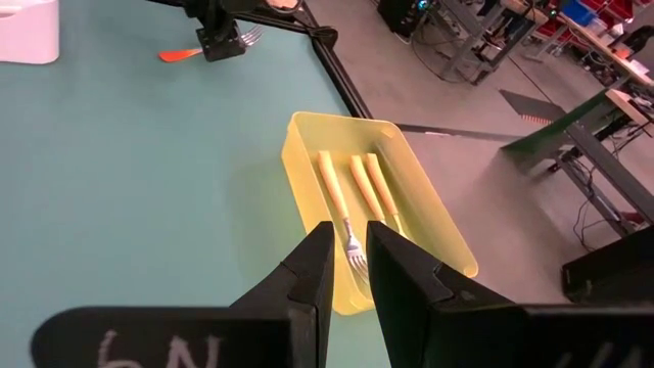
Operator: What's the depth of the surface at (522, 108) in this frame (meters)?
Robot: 3.64 m
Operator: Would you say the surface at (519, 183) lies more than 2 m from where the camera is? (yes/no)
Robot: yes
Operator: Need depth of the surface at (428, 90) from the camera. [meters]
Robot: 2.90 m
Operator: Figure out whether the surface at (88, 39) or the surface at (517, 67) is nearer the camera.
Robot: the surface at (88, 39)
